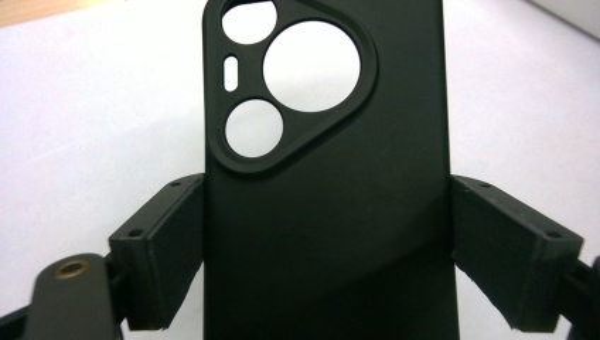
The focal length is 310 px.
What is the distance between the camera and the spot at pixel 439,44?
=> Its depth is about 8.5 centimeters.
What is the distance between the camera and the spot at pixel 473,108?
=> Its depth is about 24.9 centimeters.
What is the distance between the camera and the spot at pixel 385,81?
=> Its depth is about 8.4 centimeters.
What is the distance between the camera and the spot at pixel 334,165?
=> Its depth is about 8.3 centimeters.
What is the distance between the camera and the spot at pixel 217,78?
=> Its depth is about 8.5 centimeters.
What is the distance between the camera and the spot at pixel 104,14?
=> Its depth is about 28.7 centimeters.
